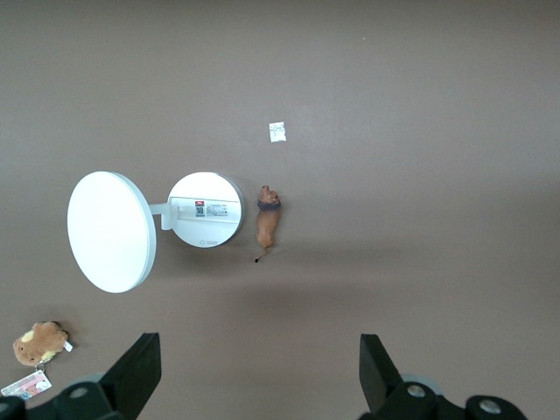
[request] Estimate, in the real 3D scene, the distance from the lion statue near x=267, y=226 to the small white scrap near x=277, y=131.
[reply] About 15.2 centimetres
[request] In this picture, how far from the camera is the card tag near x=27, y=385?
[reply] About 59.7 centimetres
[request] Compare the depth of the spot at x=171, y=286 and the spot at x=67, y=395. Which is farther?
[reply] The spot at x=171, y=286
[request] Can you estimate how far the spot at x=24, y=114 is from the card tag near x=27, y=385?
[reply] About 47.1 centimetres
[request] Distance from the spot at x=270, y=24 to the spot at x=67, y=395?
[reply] About 54.4 centimetres
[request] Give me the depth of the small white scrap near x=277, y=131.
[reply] About 53.5 centimetres
